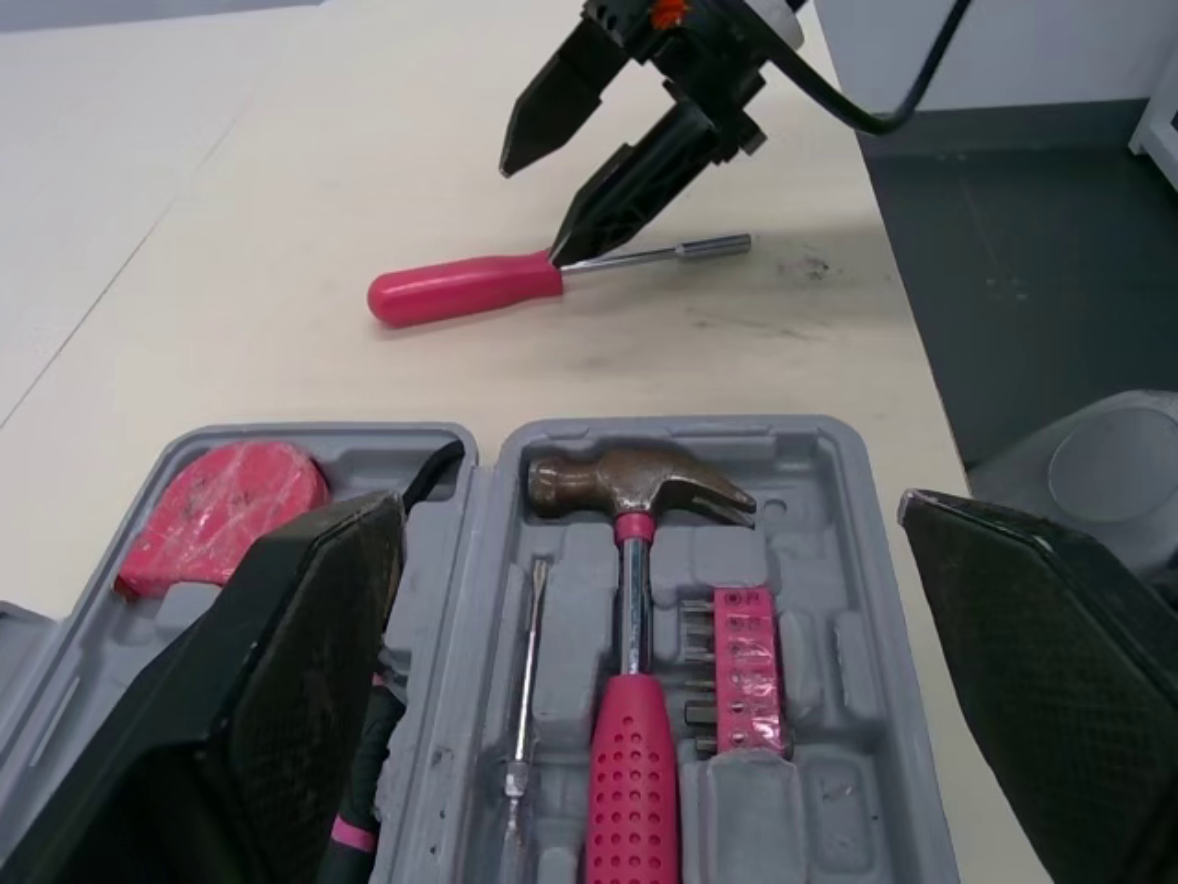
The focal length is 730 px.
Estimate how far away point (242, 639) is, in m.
0.06
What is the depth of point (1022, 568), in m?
0.07
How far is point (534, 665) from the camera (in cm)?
20.3
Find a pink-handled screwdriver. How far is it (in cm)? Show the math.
Position in the image: (468, 286)
Edges: (369, 304), (750, 239)
Span in pixels = sqrt((750 - 369)**2 + (304 - 239)**2) = 387 px
Physical span ~ 17.3 cm
Distance = focal length * physical span / span in pixels = 730 * 17.3 / 387 = 32.6 cm
